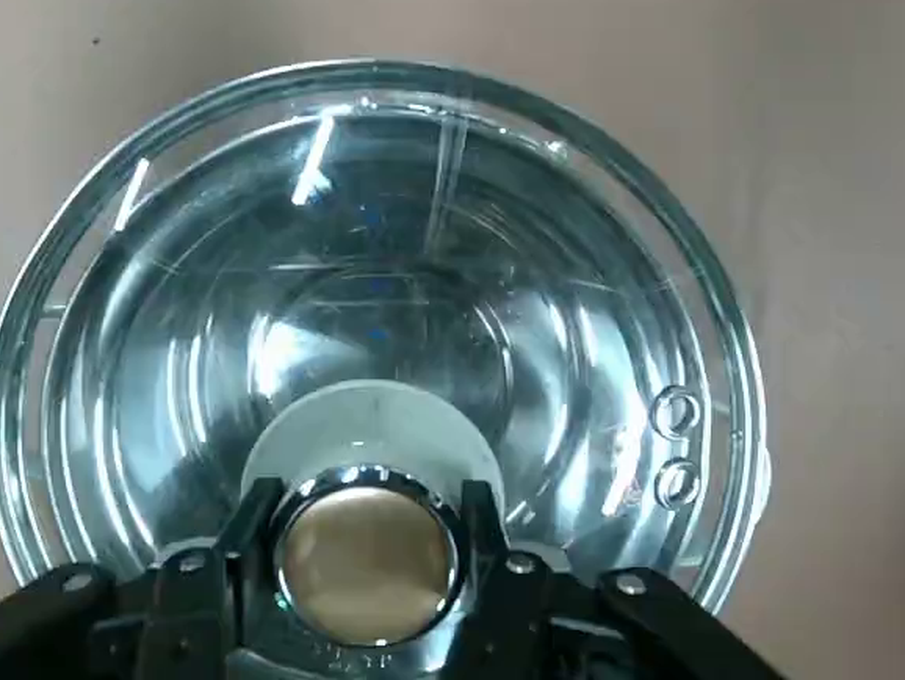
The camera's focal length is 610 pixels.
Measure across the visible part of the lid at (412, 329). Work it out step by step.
True span ~ 22.2 cm
Opposite edges: (4, 314), (752, 343)
Apparent span = sqrt((752 - 4)**2 + (343 - 314)**2) = 749 px
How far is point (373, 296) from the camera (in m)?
0.256
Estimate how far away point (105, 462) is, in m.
0.208
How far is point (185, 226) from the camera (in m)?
0.197
